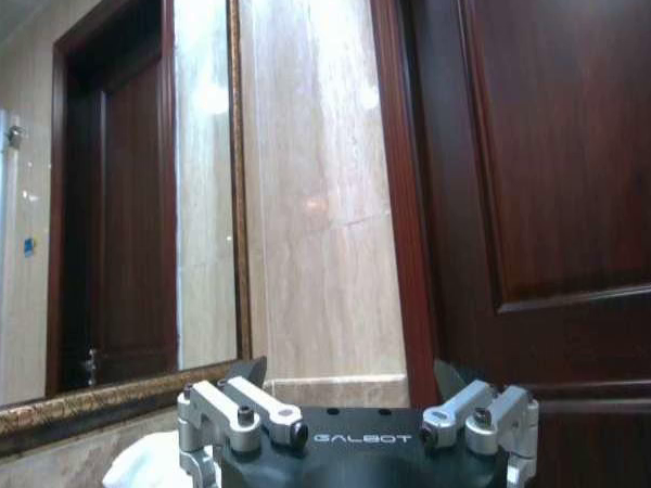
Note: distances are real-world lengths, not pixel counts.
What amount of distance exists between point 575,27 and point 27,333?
2081 millimetres

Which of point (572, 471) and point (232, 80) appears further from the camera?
point (232, 80)

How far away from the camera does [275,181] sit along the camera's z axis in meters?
1.033

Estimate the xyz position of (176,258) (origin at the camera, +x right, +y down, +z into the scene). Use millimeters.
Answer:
(-490, 37, 1171)

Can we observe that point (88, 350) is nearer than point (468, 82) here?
No

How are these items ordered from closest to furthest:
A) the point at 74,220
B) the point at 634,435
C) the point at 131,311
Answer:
the point at 634,435, the point at 131,311, the point at 74,220

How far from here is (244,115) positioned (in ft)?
3.423

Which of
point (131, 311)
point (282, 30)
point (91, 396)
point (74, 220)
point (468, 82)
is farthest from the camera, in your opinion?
point (74, 220)

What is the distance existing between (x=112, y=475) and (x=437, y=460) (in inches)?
20.89

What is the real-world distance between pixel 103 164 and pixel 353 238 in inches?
50.28

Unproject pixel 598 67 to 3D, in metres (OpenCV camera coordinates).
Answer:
(0.583, -0.282, 0.749)

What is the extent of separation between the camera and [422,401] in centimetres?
74.9

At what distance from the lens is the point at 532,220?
78.5 cm

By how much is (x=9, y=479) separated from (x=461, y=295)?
835 millimetres

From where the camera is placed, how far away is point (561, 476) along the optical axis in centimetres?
71.9

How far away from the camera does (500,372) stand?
2.578ft

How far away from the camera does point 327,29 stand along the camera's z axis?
39.30 inches

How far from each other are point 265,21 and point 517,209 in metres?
0.834

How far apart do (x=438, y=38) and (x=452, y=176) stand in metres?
0.281

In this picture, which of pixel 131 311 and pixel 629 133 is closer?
pixel 629 133

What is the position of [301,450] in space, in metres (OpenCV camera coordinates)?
(-0.009, 0.055, 0.125)

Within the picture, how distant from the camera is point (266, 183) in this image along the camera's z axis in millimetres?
1048

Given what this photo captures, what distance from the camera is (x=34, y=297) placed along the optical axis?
5.042 ft
